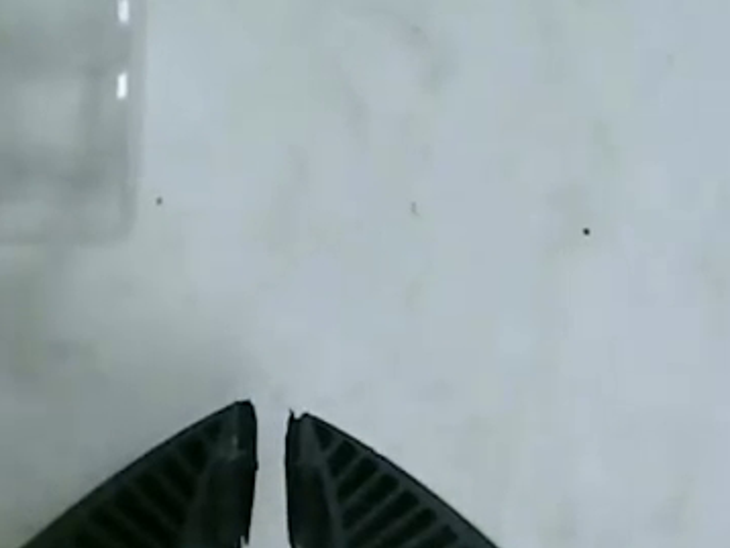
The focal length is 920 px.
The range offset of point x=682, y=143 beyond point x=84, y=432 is 2.6 cm.
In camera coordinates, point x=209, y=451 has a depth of 12.4 cm.
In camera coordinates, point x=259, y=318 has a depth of 14.3 cm.
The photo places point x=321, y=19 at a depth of 14.8 cm.
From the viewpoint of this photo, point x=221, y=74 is 14.4 cm away.
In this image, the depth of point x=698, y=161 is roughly 16.1 cm.
